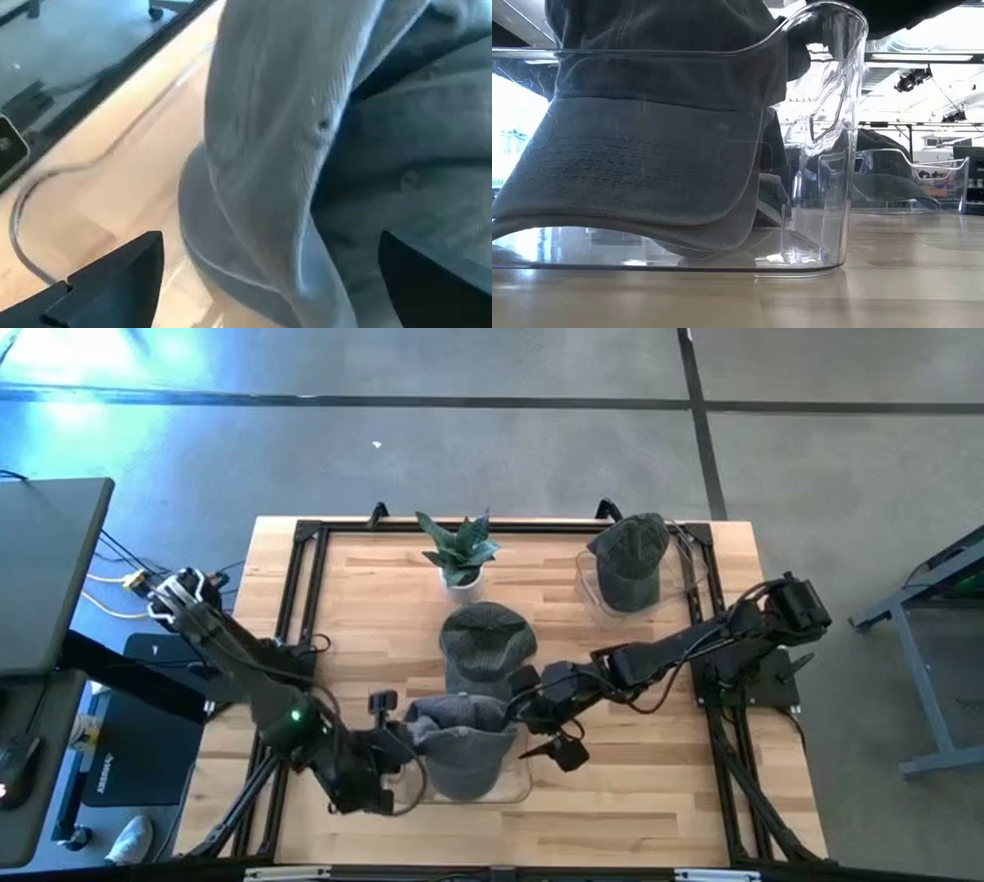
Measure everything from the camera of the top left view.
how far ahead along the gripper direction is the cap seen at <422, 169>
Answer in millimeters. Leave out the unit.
27
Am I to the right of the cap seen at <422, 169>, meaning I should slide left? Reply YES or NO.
NO.
